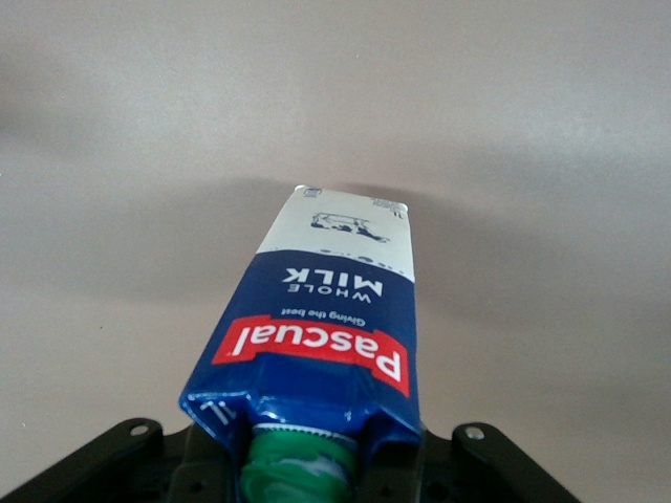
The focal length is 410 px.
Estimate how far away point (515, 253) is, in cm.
36.7
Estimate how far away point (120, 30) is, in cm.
31.9
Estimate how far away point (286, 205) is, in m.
0.220
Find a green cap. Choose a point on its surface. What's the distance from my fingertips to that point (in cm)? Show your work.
Where the fingertips would meet: at (313, 409), depth ≈ 16.4 cm
Green cap: at (291, 466), depth ≈ 10.5 cm
Forward = object depth - fingertip depth = 10.5 - 16.4 = -5.9 cm
Right of the fingertips ≈ -0.2 cm
Down from the fingertips ≈ -0.7 cm
Straight-line distance = √(forward² + right² + down²) = √((-5.9)² + (-0.2)² + (-0.7)²) = 5.9 cm
